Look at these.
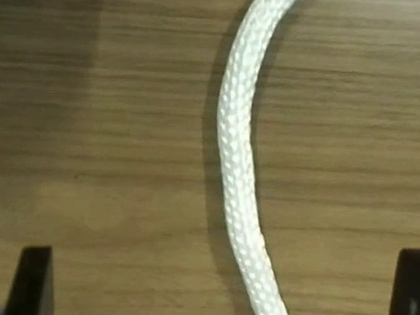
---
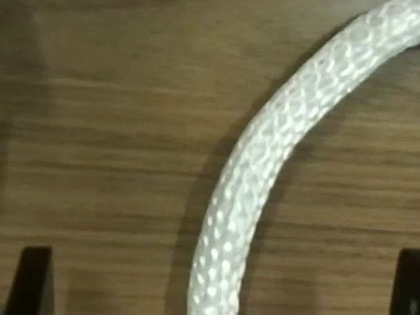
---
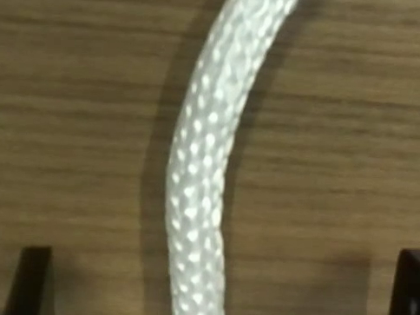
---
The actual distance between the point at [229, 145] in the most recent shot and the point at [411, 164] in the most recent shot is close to 52 millimeters.
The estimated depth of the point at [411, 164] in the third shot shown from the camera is 177 millimeters.
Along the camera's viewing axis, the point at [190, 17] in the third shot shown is 156 millimeters out.
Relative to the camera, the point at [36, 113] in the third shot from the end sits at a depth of 274 millimeters.
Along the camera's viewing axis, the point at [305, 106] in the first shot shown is 296 millimeters out.
